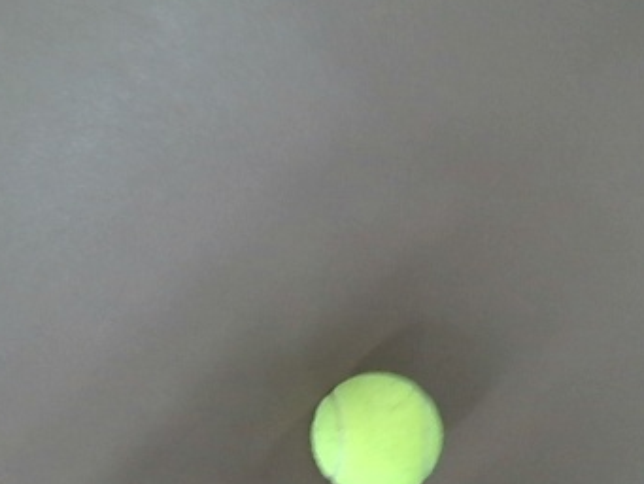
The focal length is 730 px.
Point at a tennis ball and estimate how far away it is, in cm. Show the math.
Pixel: (374, 432)
Edges: (312, 436), (442, 436)
Apparent span = 442 − 312 = 130 px
Physical span ≈ 6.6 cm
Distance from the camera = focal length × physical span ÷ apparent span = 730 × 6.6 ÷ 130 = 37.1 cm
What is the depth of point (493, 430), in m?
0.419
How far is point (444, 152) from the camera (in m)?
0.388
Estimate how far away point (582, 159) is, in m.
0.395
